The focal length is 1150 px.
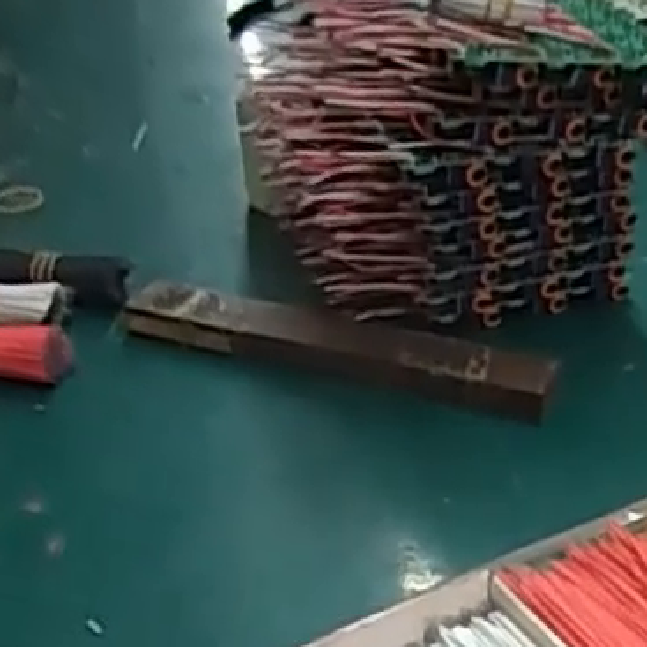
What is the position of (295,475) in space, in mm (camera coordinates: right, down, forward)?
(-11, 63, 477)

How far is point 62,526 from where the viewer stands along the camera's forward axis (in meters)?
0.447

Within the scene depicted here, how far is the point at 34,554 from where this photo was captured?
0.435 m

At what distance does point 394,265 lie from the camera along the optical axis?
540 millimetres

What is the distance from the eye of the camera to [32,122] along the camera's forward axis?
0.795 m

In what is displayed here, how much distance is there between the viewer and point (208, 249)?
662 millimetres

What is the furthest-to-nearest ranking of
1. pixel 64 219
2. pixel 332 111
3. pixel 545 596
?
pixel 64 219, pixel 332 111, pixel 545 596

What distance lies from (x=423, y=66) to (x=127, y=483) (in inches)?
8.21

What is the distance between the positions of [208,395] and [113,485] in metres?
0.072

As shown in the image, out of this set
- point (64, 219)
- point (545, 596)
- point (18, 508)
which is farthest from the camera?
point (64, 219)

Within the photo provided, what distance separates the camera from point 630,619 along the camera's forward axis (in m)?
0.362

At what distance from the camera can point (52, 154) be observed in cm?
76.4

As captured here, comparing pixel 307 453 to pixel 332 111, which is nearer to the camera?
pixel 307 453

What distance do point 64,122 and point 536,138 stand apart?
1.316ft

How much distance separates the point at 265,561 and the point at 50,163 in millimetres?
402

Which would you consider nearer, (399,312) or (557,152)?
(557,152)

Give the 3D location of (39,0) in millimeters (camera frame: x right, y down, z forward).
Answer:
(-257, -295, 1146)

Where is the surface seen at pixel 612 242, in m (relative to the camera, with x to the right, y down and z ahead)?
(0.139, -0.039, 0.547)

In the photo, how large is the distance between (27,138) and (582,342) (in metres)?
0.413

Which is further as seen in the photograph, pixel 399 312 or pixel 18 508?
pixel 399 312

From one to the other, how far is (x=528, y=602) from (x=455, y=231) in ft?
0.647

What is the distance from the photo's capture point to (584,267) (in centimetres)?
55.0

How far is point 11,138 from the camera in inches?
30.85
